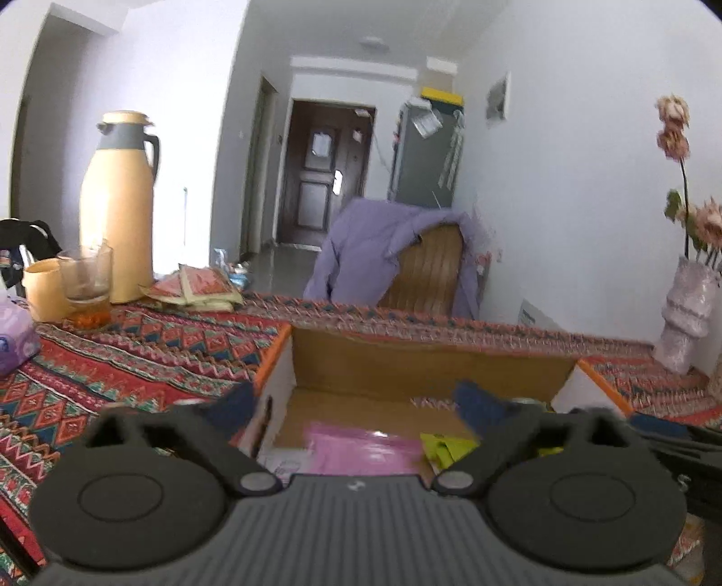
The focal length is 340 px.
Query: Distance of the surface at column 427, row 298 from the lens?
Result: The depth is 1.143 m.
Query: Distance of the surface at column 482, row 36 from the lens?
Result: The depth is 2.112 m.
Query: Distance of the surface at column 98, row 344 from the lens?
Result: The depth is 0.328 m.
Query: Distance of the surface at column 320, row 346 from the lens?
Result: The depth is 0.326 m.
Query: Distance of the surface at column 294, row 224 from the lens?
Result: The depth is 4.550 m.
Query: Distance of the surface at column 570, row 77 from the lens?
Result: The depth is 1.035 m.
